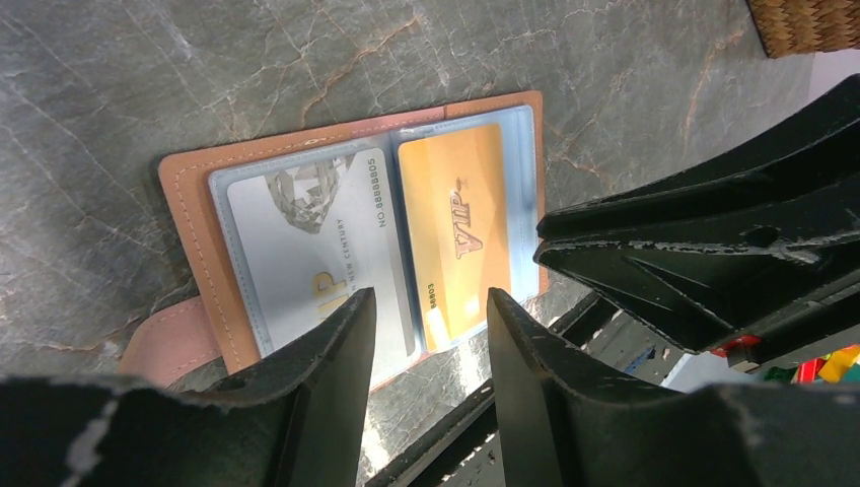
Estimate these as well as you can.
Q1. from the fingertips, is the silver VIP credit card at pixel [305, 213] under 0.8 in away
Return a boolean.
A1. False

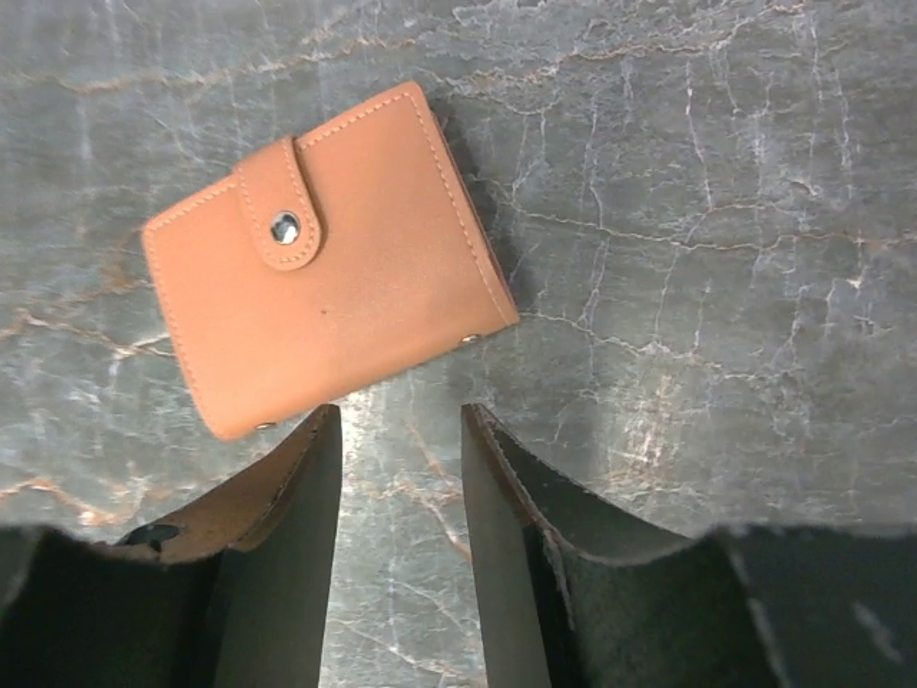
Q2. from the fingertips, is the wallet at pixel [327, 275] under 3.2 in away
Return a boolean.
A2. True

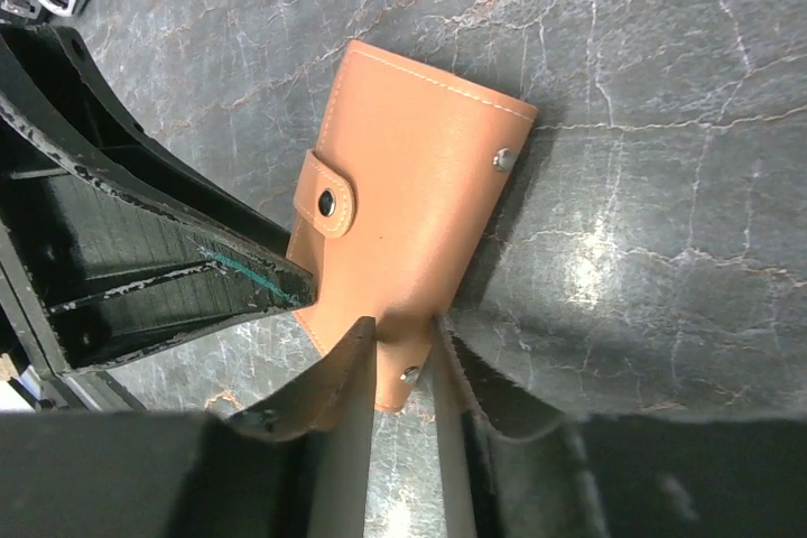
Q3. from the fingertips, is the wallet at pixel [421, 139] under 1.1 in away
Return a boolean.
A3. False

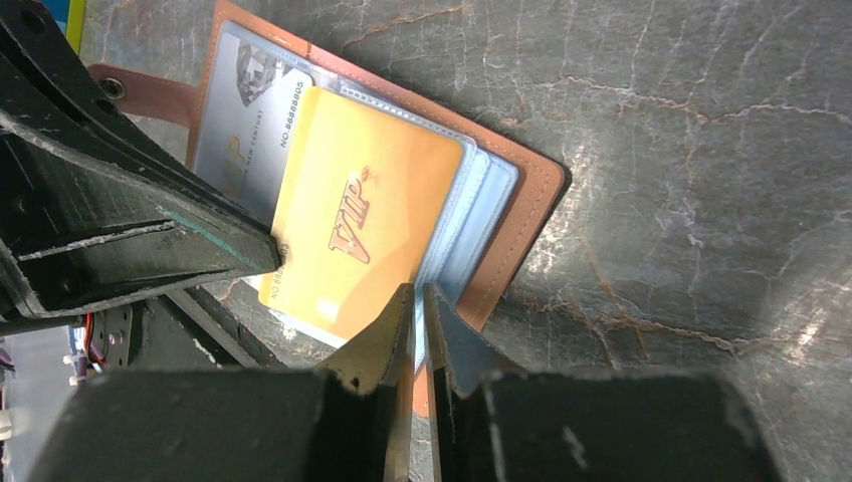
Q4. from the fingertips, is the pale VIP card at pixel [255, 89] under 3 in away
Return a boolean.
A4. False

